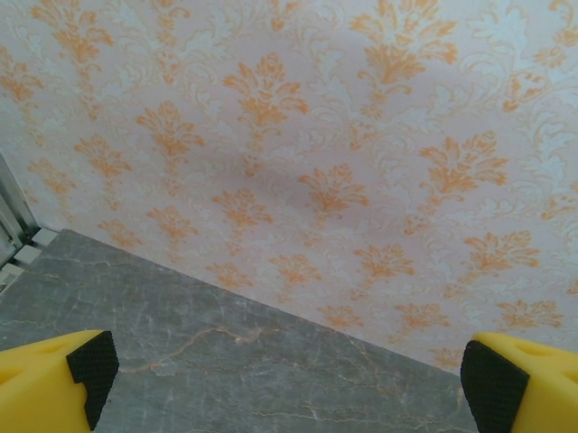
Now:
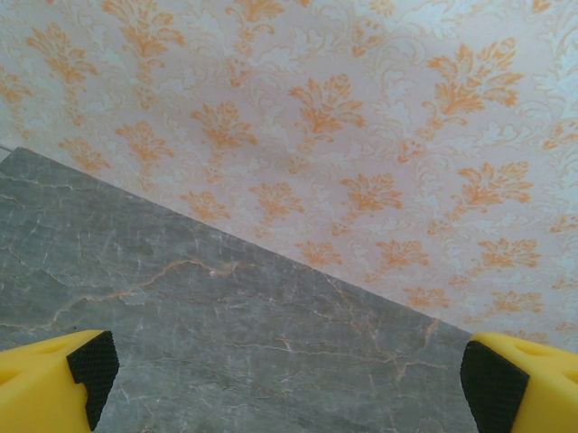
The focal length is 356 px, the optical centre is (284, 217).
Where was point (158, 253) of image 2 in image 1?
[186, 322]
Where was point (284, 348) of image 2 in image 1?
[311, 416]
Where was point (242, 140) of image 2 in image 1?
[259, 219]
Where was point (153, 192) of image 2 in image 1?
[181, 264]
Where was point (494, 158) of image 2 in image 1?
[496, 228]
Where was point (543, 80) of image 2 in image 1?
[527, 163]
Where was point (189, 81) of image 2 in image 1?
[209, 173]
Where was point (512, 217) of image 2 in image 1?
[525, 281]
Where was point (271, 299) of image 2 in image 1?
[295, 364]
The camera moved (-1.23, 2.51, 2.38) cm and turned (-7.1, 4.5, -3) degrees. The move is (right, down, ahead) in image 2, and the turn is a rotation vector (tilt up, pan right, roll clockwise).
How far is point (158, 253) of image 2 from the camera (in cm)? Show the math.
Same point in image 1: (186, 322)
Lens distortion: small
Corrected for the turn = (186, 322) rotated by (7.1, -4.5, 3) degrees = (154, 272)
Shift in y = 272 - 253 = 19 px
Pixels from centre = 272 - 217 = 55 px
Depth = (focal length × move down - pixels from centre × move ahead) / shift = (356 × 2.51 - 55 × 2.38) / 19 = (893.56 - 130.9) / 19 = 762.66 / 19 = 40.1 cm
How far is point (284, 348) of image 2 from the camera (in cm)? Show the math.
Same point in image 1: (311, 416)
Lens distortion: small
Corrected for the turn = (311, 416) rotated by (7.1, -4.5, 3) degrees = (274, 362)
Shift in y = 362 - 348 = 14 px
Pixels from centre = 362 - 217 = 145 px
Depth = (focal length × move down - pixels from centre × move ahead) / shift = (356 × 2.51 - 145 × 2.38) / 14 = (893.56 - 345.1) / 14 = 548.46 / 14 = 39.2 cm
